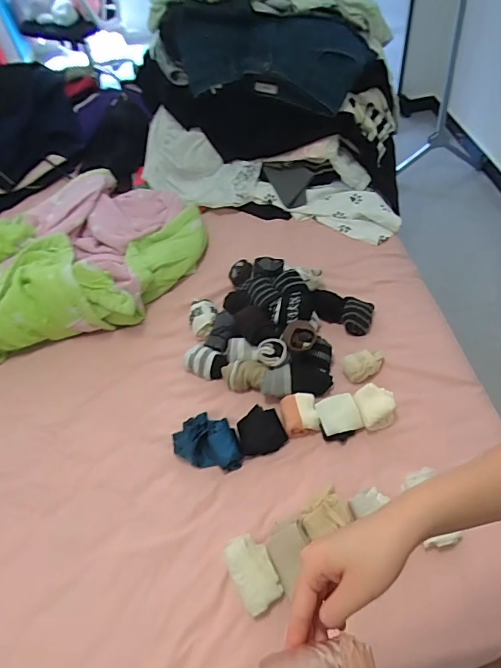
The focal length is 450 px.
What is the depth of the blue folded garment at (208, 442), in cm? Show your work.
Opposite edges: (172, 442), (238, 442)
Real span ≈ 11.7 cm
Apparent span = 238 - 172 = 66 px
Depth = focal length * real span / apparent span = 450 * 11.7 / 66 = 79.8 cm
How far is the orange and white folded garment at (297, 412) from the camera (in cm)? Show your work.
Opposite edges: (295, 393), (303, 434)
Real span ≈ 7.5 cm
Apparent span = sqrt((303 - 295)^2 + (434 - 393)^2) = 42 px
Depth = focal length * real span / apparent span = 450 * 7.5 / 42 = 80.4 cm
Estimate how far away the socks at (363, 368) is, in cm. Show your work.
Opposite edges: (341, 365), (383, 365)
Real span ≈ 8.0 cm
Apparent span = 383 - 341 = 42 px
Depth = focal length * real span / apparent span = 450 * 8.0 / 42 = 85.7 cm
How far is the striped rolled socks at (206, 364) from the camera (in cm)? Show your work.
Opposite edges: (185, 353), (222, 368)
Real span ≈ 8.1 cm
Apparent span = sqrt((222 - 185)^2 + (368 - 353)^2) = 40 px
Depth = focal length * real span / apparent span = 450 * 8.1 / 40 = 91.1 cm
